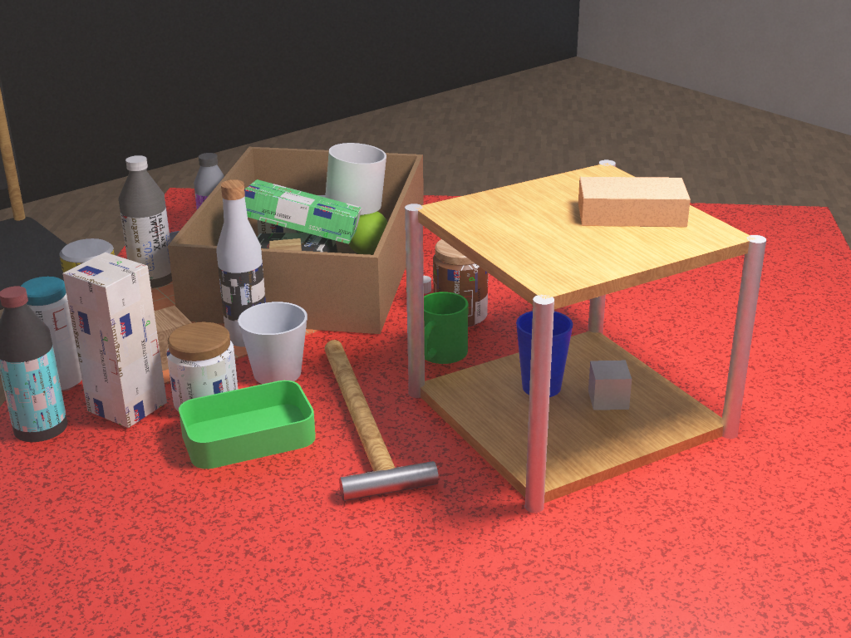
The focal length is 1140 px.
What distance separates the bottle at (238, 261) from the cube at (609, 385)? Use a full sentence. The estimated distance from the cube at (609, 385) to the bottle at (238, 261) is 1.7 feet.
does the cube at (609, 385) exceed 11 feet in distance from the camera no
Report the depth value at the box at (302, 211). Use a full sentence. The distance between the lens and the box at (302, 211) is 5.5 feet.
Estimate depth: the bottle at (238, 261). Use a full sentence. The bottle at (238, 261) appears at a camera distance of 5.0 feet.
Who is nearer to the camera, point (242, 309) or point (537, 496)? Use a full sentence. In this photo, of point (242, 309) and point (537, 496), the one closer to the camera is point (537, 496).
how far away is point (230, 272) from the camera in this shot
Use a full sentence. The distance between the lens and point (230, 272) is 5.0 feet.
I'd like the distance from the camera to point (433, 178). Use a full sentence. In this image, the depth of point (433, 178) is roughly 14.3 feet.
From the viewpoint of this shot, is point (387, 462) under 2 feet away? no
